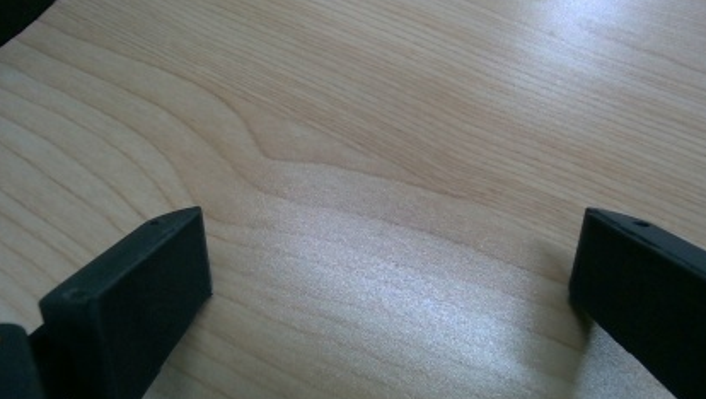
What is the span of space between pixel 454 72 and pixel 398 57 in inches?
0.82

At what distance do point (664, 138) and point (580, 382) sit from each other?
83 mm

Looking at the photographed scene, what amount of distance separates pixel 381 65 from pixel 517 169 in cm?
5.9

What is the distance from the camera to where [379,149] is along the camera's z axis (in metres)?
0.12

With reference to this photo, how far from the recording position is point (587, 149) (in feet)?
0.38

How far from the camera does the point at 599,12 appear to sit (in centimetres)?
14.1

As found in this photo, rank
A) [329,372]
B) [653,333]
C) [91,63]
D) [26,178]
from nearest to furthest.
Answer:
[653,333] → [329,372] → [26,178] → [91,63]

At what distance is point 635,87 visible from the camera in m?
0.12

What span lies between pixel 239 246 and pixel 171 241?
0.103ft

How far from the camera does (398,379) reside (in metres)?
0.09

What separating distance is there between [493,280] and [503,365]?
21 mm

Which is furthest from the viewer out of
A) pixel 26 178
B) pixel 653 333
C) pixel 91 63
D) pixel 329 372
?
pixel 91 63

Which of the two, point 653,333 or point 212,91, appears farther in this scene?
point 212,91

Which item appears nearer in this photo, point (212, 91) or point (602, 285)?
point (602, 285)

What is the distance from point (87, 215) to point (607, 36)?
186mm

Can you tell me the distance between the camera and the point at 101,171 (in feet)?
0.37

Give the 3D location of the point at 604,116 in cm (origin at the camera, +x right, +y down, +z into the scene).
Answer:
(8.3, -2.7, 12.0)

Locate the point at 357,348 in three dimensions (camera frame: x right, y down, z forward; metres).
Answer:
(0.001, 0.037, 0.091)

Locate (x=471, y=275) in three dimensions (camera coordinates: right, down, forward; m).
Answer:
(0.032, 0.020, 0.098)

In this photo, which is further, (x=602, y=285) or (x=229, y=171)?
(x=229, y=171)

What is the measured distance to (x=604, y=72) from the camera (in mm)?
128

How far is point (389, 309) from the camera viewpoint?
0.10 m

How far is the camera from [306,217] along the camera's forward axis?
0.11 meters
